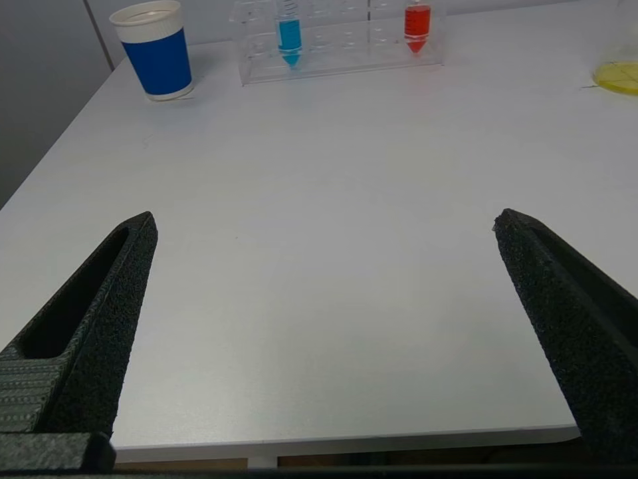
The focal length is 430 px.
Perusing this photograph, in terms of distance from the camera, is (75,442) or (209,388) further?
(209,388)

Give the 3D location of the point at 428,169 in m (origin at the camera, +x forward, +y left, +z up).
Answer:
(0.351, -0.088, 0.057)

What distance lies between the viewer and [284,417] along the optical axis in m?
0.213

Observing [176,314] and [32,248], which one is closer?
[176,314]

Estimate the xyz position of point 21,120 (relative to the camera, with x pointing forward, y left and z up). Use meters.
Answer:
(0.785, 0.570, 0.227)

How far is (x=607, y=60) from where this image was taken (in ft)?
1.495

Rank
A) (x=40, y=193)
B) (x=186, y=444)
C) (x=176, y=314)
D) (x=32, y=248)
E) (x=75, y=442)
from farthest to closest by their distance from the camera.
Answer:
(x=40, y=193), (x=32, y=248), (x=176, y=314), (x=186, y=444), (x=75, y=442)

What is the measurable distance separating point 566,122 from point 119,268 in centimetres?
40.8

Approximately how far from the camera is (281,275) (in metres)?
0.281

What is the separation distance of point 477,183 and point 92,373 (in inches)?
12.22

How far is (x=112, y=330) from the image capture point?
0.287ft

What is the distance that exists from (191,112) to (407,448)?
399 mm

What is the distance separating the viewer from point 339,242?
0.981ft

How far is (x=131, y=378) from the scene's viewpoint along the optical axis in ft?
0.770

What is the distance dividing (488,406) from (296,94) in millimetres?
372

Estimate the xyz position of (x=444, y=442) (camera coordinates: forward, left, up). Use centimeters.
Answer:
(20.4, -5.8, -9.5)

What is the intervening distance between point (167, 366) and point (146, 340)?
0.081 feet

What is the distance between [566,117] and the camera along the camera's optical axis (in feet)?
1.284

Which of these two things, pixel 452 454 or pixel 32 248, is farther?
pixel 32 248

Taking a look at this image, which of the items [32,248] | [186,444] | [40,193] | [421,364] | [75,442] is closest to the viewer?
[75,442]

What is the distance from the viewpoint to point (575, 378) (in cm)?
8.8

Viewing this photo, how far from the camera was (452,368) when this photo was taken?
0.225 meters

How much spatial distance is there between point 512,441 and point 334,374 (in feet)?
0.289
